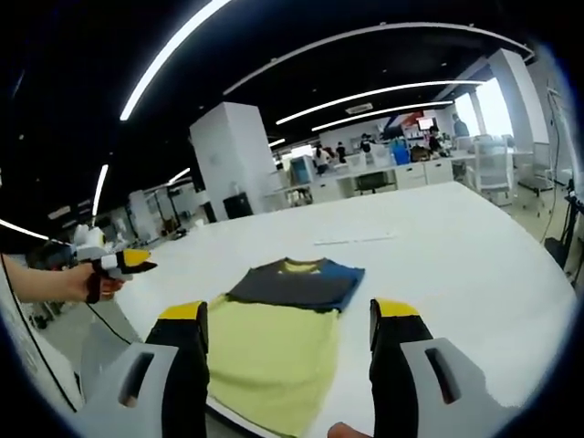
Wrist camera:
From where this photo was taken, how far away is the white pillar located at (224, 164) (m)? Leave out the unit. 3.16
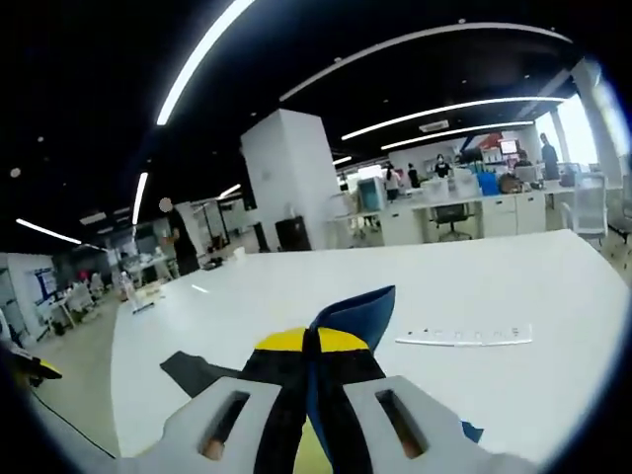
From where this photo was taken, how far away is the spot at pixel (308, 222) (m)? Leave out the unit. 2.93
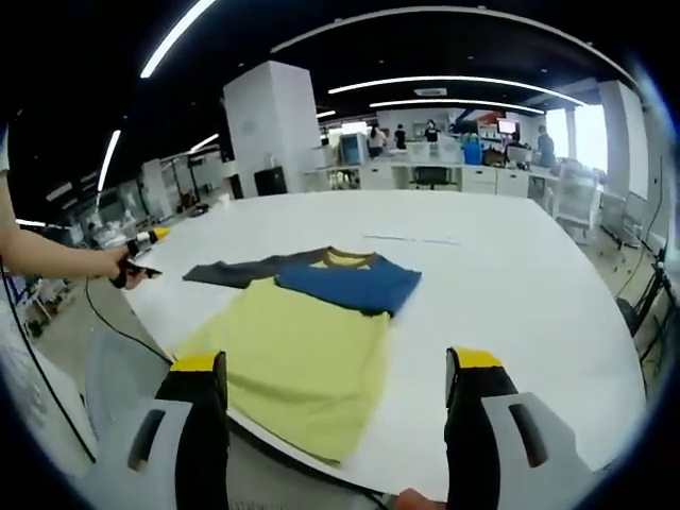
From where this photo was taken, how far away is the white table located at (510, 287) (m)? Leave out the unit. 0.35
